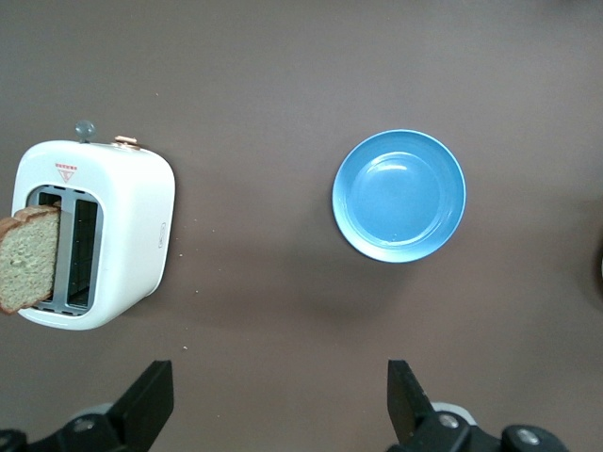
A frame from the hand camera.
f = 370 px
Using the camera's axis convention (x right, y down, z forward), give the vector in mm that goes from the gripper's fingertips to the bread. [-277, -57, 213]
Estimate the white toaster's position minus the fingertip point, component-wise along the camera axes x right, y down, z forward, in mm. [-203, -109, 242]
